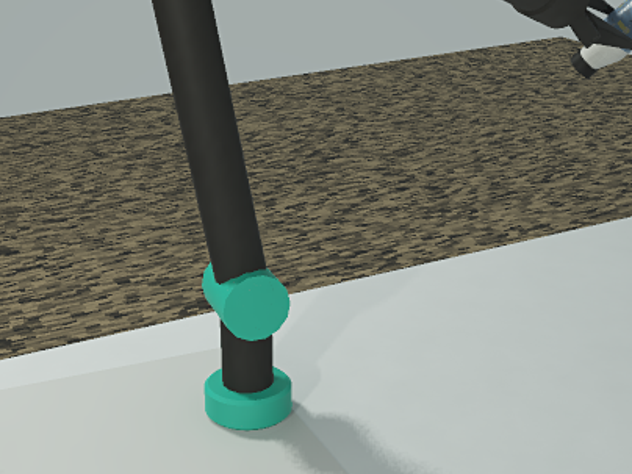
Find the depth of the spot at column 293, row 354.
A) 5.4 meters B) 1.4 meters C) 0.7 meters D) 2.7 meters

B) 1.4 meters

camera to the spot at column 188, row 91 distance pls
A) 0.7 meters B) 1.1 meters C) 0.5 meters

B) 1.1 meters

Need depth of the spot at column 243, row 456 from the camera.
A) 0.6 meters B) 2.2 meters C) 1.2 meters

C) 1.2 meters

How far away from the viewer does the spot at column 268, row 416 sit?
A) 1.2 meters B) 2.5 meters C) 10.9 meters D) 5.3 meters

A) 1.2 meters

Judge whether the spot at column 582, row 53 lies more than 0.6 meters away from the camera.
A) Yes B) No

A) Yes

